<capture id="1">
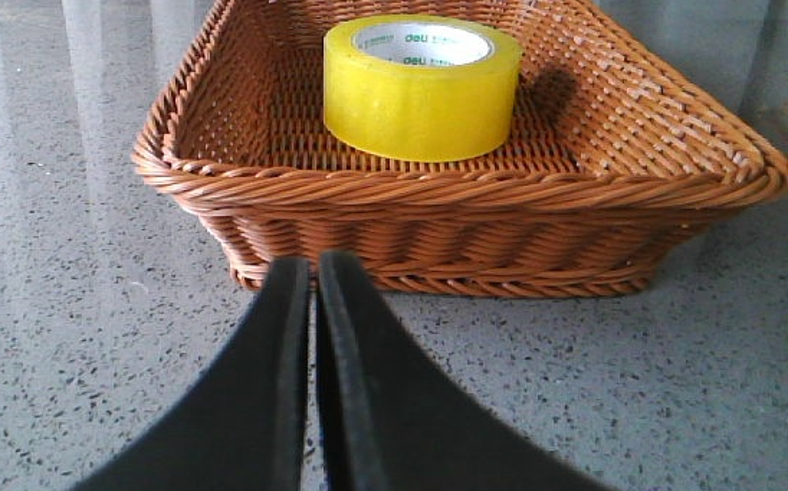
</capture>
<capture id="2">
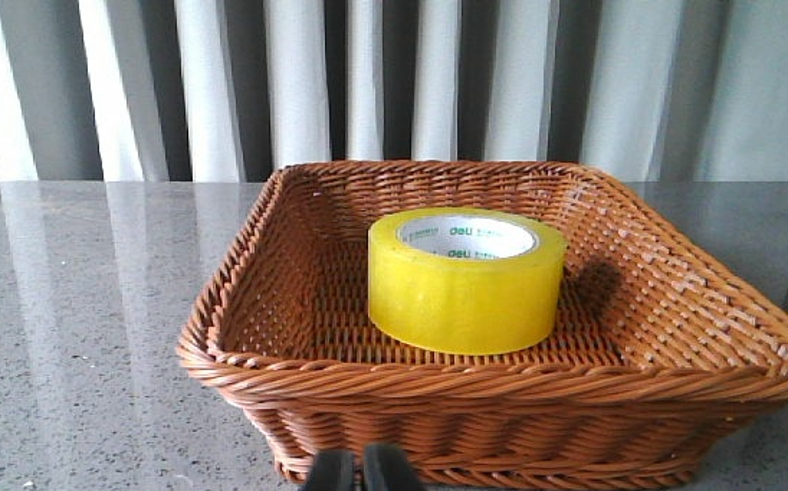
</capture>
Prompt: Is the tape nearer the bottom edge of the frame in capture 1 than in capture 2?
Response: no

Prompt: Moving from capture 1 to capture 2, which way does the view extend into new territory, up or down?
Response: up

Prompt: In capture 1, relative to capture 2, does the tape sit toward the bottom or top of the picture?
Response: top

